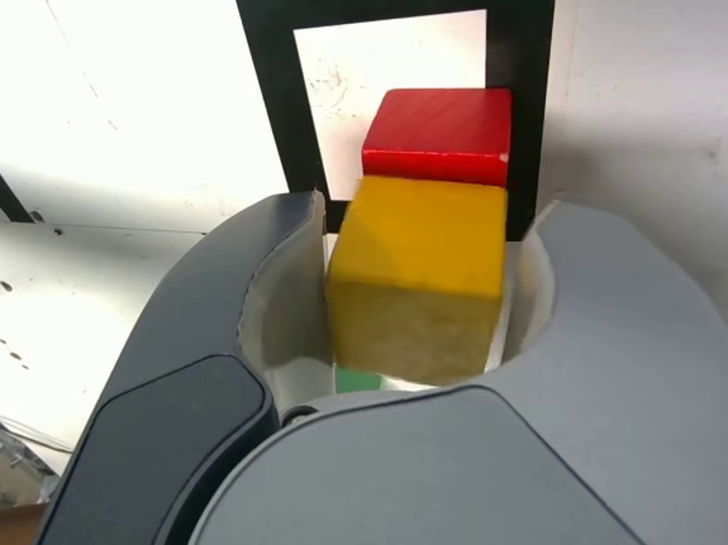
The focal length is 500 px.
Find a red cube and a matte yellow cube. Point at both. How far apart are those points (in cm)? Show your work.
Red cube: pixel (431, 134), depth: about 14.2 cm
Matte yellow cube: pixel (414, 285), depth: about 11.2 cm
Difference across the image: about 4.2 cm
Depth difference = 14.2 - 11.2 = 3.0 cm
Straight-line distance = sqrt(difference across the image^2 + depth difference^2) = sqrt(4.2^2 + 3.0^2) = 5.2 cm
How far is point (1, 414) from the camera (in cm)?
56.6
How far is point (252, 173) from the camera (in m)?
0.212
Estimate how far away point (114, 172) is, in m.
0.238
